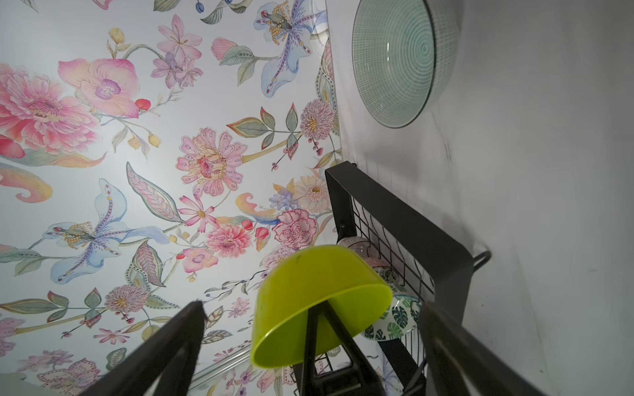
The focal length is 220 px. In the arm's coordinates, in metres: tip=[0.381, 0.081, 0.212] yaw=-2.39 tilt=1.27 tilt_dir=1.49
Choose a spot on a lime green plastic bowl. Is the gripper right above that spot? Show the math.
Lime green plastic bowl: at (324, 273)
Going straight down, the gripper lands at: (629, 150)
Error right in the image: about -0.012 m
Error up in the image: about -0.051 m
Image right, in the arm's axes = (cos(yaw), sin(yaw)) = (cos(-2.39), sin(-2.39)) = (-0.731, -0.683)
Image up, in the arm's axes = (-sin(yaw), cos(yaw)) = (0.683, -0.731)
Move = error right * image right + error up * image up = -0.012 * (-0.731, -0.683) + (-0.051) * (0.683, -0.731) = (-0.026, 0.045) m
Goal = tip + move = (0.381, 0.081) + (-0.026, 0.045) = (0.355, 0.126) m
Length of the move = sqrt((-0.026)^2 + 0.045^2) = 0.052 m
Lined up (within 0.02 m)? 0.052 >= 0.02, so no
